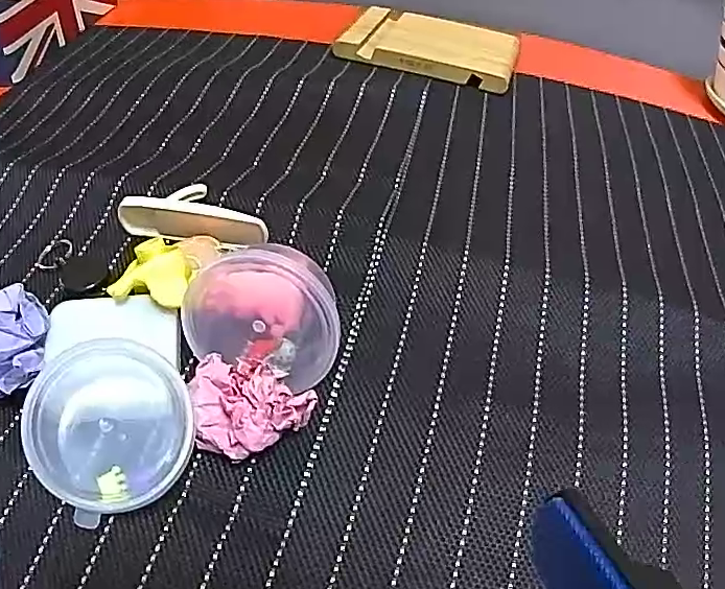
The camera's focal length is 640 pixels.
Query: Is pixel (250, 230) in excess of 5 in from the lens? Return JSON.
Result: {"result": true}
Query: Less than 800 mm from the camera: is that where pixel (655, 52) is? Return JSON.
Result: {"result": true}
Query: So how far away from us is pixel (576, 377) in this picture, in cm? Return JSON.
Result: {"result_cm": 26.5}
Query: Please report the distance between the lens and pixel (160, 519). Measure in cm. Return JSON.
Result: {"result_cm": 20.8}
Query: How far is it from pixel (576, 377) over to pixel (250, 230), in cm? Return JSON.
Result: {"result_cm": 16.0}
